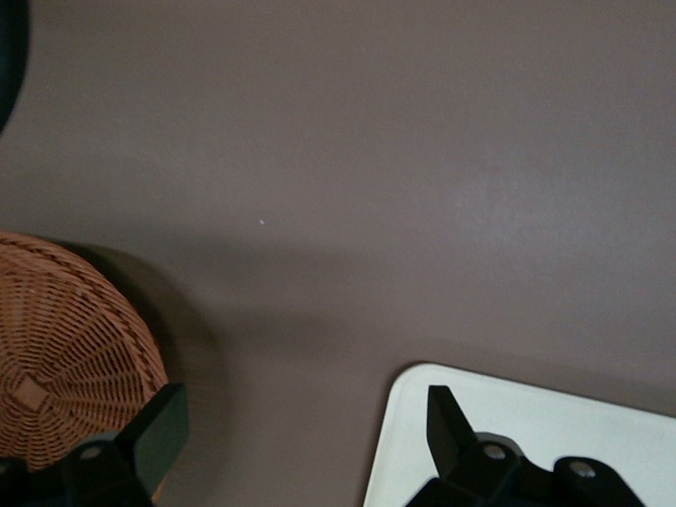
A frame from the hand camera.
> Is the wicker basket near (75,349) positioned to the left or right of the gripper in this frame? Reply in plain English.
With respect to the fingers, the wicker basket near (75,349) is located on the left.
> Alignment to the cream tray near (549,412), two components please: lateral and vertical. Reply in plain English.
The sideways and vertical offset from the gripper's axis to the cream tray near (549,412) is 189 mm right and 106 mm down.
> What's the z-distance of the cream tray near (549,412) from the camera? Reply in plain English.
Looking through the camera, the cream tray near (549,412) is about 344 mm away.
